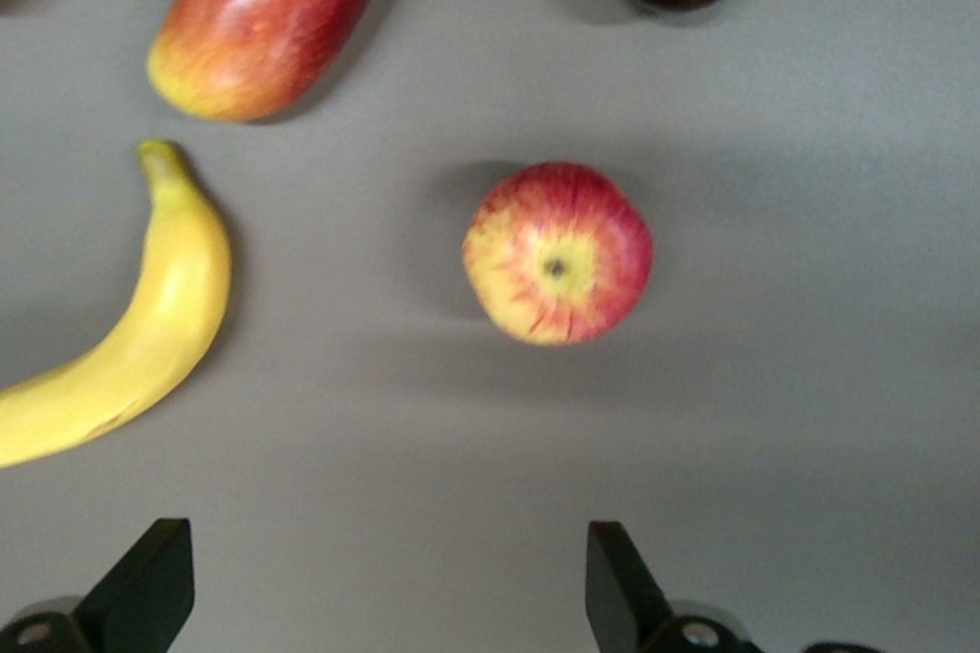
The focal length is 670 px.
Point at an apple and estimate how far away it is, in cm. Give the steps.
Position in the image: (558, 248)
Edges: (501, 181), (610, 327)
Span in the image = sqrt((610 - 501)**2 + (327 - 181)**2) = 182 px
Physical span ~ 7.2 cm
Distance from the camera = focal length * physical span / span in the image = 670 * 7.2 / 182 = 26.5 cm
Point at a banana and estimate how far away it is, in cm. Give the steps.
Position in the image: (89, 395)
Edges: (17, 462), (206, 202)
Span in the image = sqrt((206 - 17)**2 + (462 - 202)**2) = 321 px
Physical span ~ 15.5 cm
Distance from the camera = focal length * physical span / span in the image = 670 * 15.5 / 321 = 32.4 cm
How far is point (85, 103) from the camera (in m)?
0.307
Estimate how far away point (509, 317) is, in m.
0.266
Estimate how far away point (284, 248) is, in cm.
32.2
